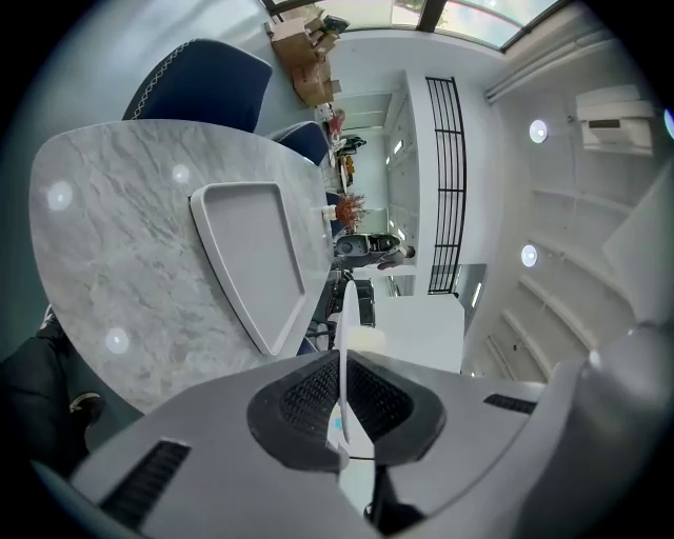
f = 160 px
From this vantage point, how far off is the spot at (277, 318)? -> 404 mm
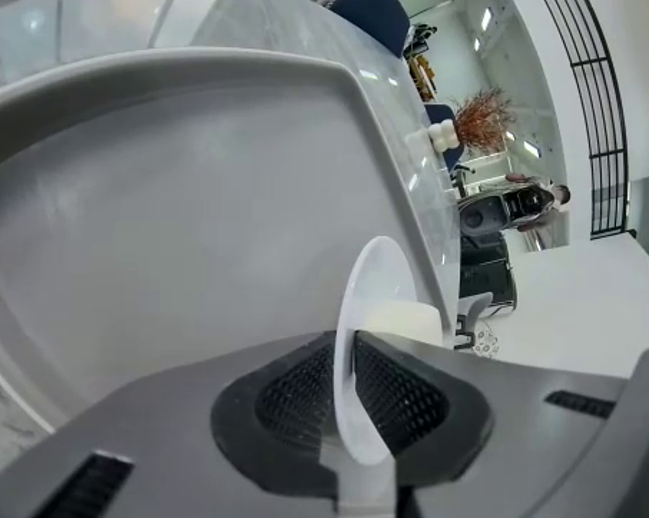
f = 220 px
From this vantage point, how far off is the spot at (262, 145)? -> 107 mm
